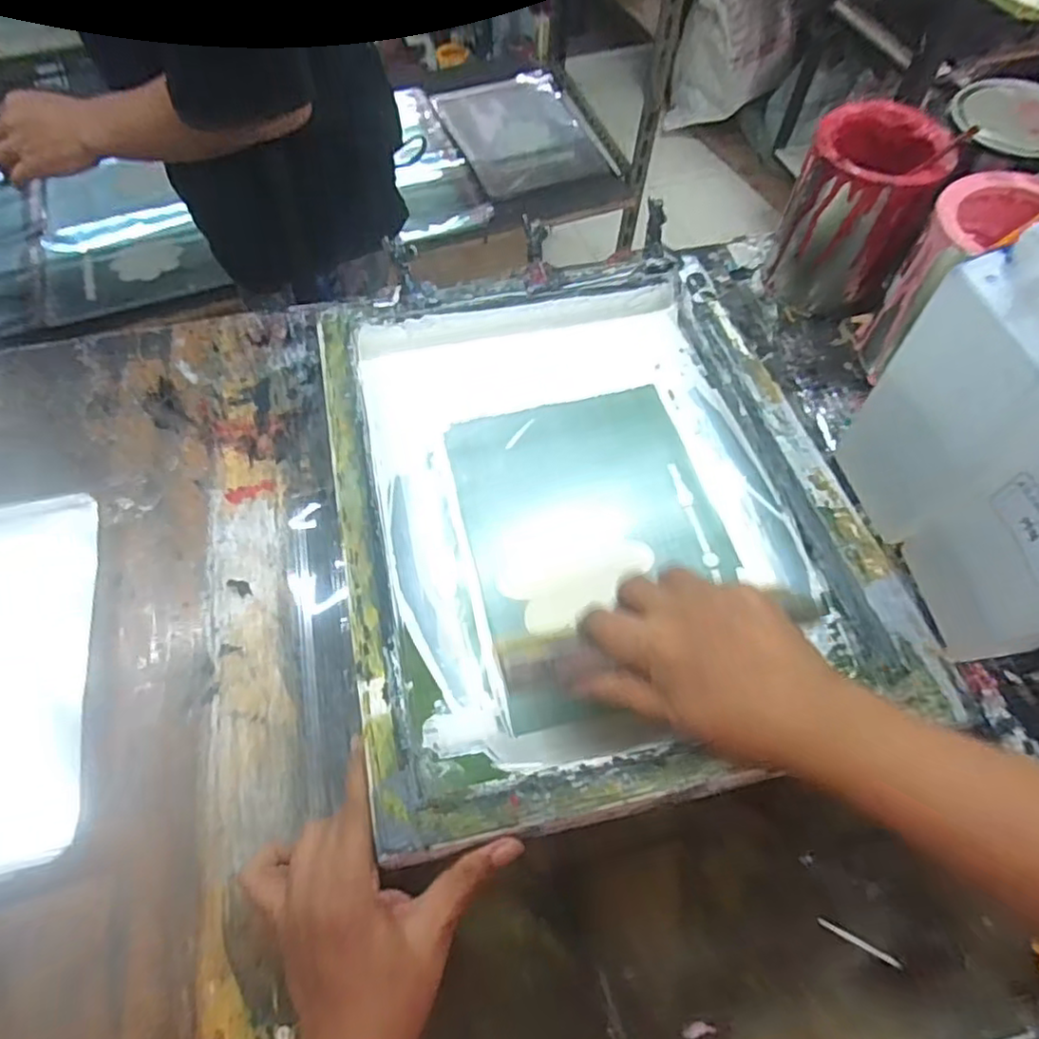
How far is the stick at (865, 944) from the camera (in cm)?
38.6
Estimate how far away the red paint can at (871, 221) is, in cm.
59.2
